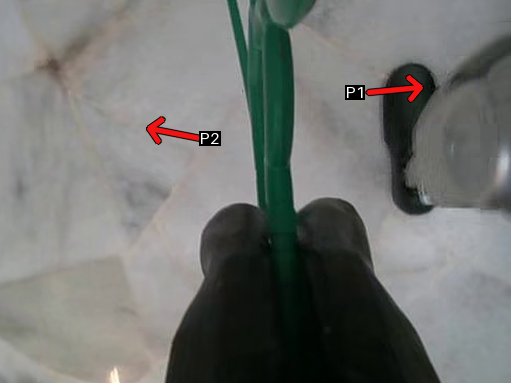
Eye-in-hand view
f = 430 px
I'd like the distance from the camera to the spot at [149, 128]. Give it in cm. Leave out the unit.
62.7
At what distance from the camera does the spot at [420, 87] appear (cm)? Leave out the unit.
53.0
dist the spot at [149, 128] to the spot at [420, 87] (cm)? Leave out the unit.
37.4
